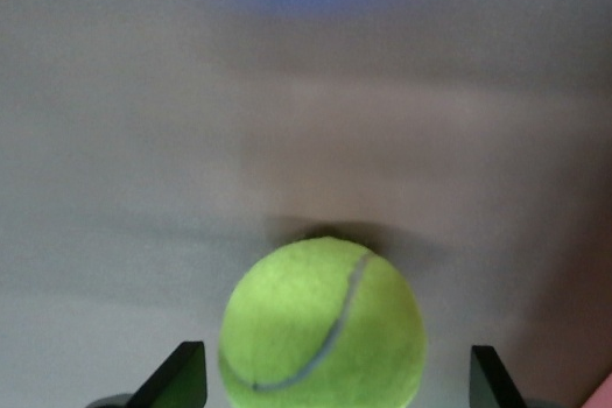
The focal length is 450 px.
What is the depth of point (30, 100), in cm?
13.2
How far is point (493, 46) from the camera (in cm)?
12.0
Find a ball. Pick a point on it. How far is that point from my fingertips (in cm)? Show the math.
Where the fingertips would meet: at (341, 353), depth ≈ 16.4 cm
Ball: at (323, 344), depth ≈ 11.9 cm
Ahead = object depth - fingertip depth = 11.9 - 16.4 = -4.5 cm
Right of the fingertips ≈ -0.2 cm
Down from the fingertips ≈ -1.9 cm
Total distance = √(ahead² + right² + down²) = √((-4.5)² + (-0.2)² + (-1.9)²) = 4.9 cm
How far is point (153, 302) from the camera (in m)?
0.190
